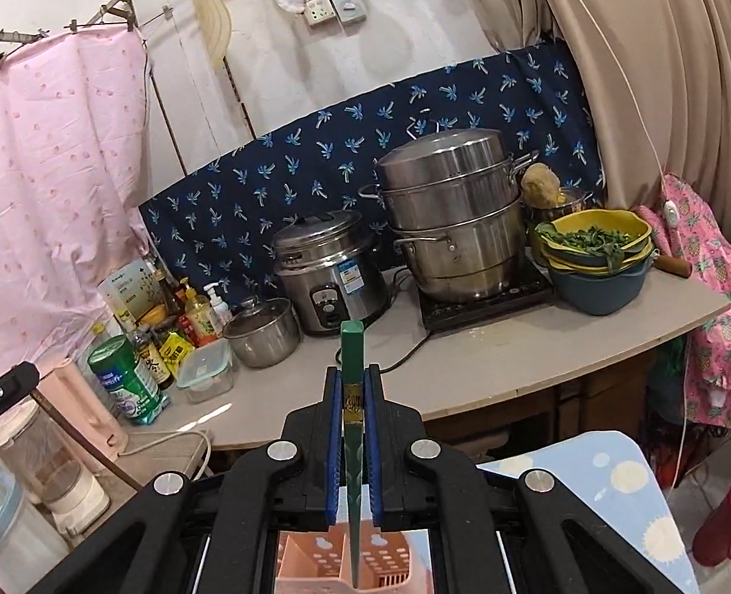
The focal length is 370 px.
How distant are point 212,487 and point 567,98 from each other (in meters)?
1.078

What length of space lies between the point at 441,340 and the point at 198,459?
52.3 cm

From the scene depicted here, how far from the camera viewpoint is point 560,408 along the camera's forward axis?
0.707 m

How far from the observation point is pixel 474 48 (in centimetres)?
90.0

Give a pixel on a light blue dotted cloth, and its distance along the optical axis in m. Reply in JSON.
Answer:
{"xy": [618, 488], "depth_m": 0.325}

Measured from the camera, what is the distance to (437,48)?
2.986ft

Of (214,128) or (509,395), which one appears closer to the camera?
(509,395)

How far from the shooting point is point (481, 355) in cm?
63.9

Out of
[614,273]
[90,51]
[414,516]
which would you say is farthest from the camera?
[90,51]

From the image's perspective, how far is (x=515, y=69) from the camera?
80.3 cm

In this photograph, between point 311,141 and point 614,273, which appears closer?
point 614,273

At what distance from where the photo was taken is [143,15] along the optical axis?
32.83 inches

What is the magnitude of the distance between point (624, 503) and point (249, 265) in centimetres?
116.2

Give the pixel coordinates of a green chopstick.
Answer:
(353, 423)

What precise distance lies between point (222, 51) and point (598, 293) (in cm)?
99.7

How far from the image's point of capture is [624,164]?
29.86 inches

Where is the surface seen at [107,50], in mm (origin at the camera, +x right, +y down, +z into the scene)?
(-825, -793, 755)

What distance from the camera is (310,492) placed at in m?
0.062

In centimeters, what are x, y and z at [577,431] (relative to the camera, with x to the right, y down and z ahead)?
(51.5, 32.7, 73.9)
